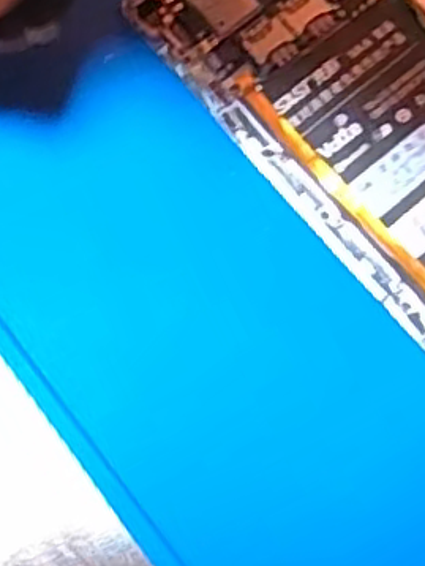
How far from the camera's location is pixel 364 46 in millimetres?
256

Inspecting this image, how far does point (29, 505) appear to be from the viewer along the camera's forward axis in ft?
0.802

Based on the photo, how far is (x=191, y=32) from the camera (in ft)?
0.846

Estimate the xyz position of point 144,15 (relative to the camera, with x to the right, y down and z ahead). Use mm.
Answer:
(-20, -77, 263)

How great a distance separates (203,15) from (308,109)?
0.135 feet

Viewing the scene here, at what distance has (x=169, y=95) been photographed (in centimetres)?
25.8

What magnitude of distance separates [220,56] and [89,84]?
39mm

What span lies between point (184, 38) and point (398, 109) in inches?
2.50

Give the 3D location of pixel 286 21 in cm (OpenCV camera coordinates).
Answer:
(2.1, -7.4, 25.6)

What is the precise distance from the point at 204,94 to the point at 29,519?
12.1 centimetres

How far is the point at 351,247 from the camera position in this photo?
24.3cm

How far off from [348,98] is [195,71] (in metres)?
0.043

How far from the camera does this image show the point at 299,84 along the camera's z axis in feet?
0.835

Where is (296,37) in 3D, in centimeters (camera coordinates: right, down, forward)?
(2.4, -6.9, 25.5)

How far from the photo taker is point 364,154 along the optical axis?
9.85 inches

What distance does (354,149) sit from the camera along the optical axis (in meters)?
0.251

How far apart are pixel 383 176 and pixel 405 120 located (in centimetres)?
1.7

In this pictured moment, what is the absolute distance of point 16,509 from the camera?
0.802ft
